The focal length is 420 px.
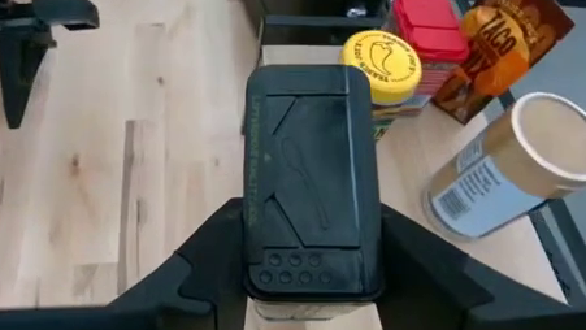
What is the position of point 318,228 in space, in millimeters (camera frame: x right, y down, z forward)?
(5, 13, 89)

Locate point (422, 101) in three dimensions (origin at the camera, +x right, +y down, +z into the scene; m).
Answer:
(0.105, -0.051, 0.346)

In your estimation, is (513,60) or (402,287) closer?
(402,287)

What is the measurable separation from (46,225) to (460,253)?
42.7 centimetres

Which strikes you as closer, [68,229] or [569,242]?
[68,229]

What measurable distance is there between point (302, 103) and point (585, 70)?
221.4cm

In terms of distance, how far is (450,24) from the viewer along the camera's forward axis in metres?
0.313

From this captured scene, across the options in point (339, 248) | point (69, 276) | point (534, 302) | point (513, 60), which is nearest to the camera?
point (534, 302)

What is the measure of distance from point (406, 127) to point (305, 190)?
29.0cm

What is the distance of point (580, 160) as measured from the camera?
0.237 m

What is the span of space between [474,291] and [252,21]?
56.6 cm

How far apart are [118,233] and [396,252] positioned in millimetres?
387

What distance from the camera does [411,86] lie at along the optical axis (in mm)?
242

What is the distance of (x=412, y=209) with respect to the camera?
1.079ft

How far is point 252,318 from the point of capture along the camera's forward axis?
40.6cm

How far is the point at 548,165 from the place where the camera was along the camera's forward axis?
230 millimetres

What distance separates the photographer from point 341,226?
0.293 ft

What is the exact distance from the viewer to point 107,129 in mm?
465

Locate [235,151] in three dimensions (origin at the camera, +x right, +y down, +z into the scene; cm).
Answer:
(-6.7, -1.6, 48.5)

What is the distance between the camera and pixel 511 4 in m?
0.309

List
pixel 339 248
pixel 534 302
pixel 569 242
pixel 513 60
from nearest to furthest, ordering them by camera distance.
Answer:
pixel 534 302, pixel 339 248, pixel 513 60, pixel 569 242

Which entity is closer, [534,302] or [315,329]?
[534,302]

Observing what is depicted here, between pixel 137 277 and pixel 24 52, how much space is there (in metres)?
0.223
